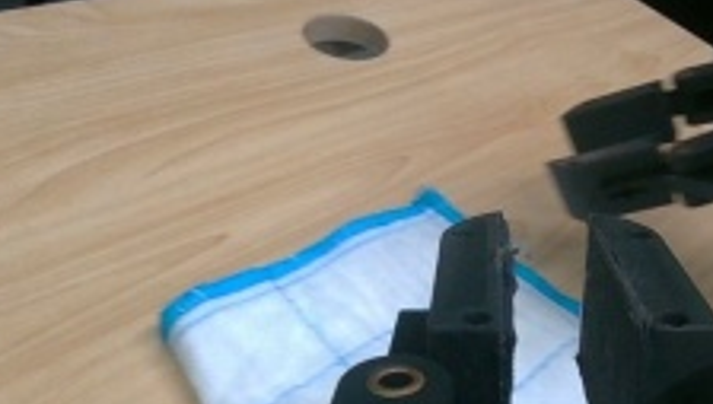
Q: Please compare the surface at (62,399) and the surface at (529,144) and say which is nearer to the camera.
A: The surface at (62,399)
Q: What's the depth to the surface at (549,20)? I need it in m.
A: 0.472 m
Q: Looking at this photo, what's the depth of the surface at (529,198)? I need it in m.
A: 0.331 m
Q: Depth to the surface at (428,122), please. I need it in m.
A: 0.366 m
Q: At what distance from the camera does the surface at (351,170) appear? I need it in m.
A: 0.330 m
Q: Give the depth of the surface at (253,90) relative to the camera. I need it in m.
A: 0.367 m
